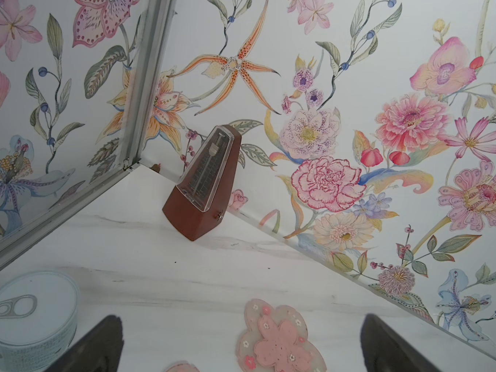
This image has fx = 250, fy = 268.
* **the pale-blue lidded can @ (30,320) lateral position vs fingertips:** 20.0 centimetres to the left
* **the pale-blue lidded can @ (30,320) depth (from camera):** 23.6 centimetres
